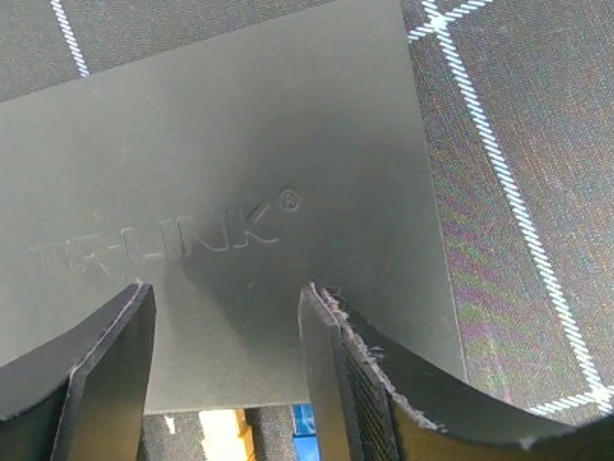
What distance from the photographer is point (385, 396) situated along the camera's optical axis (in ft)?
0.27

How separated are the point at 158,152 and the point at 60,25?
0.07 meters

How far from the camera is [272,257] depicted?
0.508ft

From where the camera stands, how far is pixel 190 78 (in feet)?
0.51

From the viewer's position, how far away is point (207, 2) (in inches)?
7.01

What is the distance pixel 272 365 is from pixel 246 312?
16 mm

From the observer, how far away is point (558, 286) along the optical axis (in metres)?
0.17

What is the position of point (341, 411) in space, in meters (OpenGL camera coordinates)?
(0.006, -0.032, -0.105)

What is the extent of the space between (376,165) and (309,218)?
0.83 inches

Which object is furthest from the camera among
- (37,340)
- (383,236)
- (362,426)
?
(37,340)

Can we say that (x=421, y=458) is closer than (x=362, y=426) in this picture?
Yes

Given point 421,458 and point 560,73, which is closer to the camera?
point 421,458

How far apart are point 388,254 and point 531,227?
4.4cm

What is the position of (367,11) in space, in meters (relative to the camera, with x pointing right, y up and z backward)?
(0.014, 0.053, -0.145)

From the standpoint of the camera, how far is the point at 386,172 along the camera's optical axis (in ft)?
0.48

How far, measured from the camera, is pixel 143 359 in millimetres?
132

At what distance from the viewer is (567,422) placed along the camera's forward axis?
16.9cm
